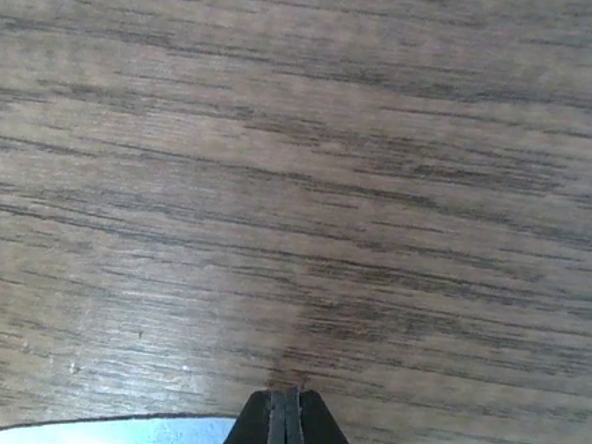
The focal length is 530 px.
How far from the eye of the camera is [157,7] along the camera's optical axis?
3.40 inches

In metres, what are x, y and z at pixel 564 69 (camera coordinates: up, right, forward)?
(0.024, 0.042, 0.083)

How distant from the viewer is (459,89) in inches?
3.35

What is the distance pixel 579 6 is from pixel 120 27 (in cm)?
7.3

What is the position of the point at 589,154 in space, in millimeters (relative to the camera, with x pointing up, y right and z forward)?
(11, 47, 85)

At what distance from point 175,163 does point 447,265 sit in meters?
0.05

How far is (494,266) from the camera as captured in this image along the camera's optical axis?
89 millimetres

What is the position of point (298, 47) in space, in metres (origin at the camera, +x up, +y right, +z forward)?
(0.028, 0.000, 0.086)

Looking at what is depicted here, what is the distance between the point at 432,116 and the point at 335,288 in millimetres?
33

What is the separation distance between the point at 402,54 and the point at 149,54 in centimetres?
4.2

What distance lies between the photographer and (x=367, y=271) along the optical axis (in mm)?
91

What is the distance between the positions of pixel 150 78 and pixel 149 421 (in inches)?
2.50

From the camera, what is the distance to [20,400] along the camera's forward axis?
101 millimetres

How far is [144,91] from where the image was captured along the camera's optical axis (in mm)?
89

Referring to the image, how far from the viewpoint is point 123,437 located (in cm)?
10.0

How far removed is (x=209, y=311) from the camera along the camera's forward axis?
9.5cm

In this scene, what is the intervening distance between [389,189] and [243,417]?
0.04 m

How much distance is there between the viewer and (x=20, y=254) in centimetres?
9.6
